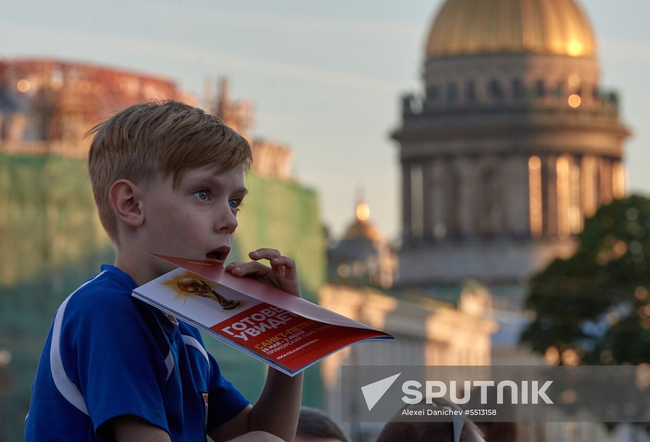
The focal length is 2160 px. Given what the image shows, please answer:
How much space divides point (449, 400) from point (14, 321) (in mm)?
48641

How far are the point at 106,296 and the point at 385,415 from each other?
1.73 metres

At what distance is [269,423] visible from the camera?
17.4 feet

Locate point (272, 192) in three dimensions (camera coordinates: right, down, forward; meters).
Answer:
(-1.64, -0.89, 67.37)

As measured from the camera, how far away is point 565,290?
67843 mm

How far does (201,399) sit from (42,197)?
2038 inches

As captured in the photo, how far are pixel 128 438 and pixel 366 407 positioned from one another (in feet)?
5.31

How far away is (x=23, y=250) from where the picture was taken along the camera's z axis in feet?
181

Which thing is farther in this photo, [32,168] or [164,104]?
[32,168]

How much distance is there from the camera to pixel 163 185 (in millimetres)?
4901

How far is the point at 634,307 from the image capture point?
6360 centimetres

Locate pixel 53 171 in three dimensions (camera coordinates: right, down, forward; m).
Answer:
(-7.16, -1.31, 56.78)

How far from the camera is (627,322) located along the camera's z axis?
62222mm

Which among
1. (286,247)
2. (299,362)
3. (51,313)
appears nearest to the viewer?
(299,362)

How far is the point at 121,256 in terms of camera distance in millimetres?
5010

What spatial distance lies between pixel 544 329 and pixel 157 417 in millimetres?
62051

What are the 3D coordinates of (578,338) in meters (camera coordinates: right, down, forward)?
(7.64, 3.54, 64.97)

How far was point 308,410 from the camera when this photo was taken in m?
7.94

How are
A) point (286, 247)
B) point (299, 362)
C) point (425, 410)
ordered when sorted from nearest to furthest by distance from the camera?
1. point (299, 362)
2. point (425, 410)
3. point (286, 247)

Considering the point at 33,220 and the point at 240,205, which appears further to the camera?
the point at 33,220

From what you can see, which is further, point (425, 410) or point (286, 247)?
point (286, 247)

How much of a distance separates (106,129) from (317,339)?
69 centimetres

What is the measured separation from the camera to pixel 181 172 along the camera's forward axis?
488 centimetres
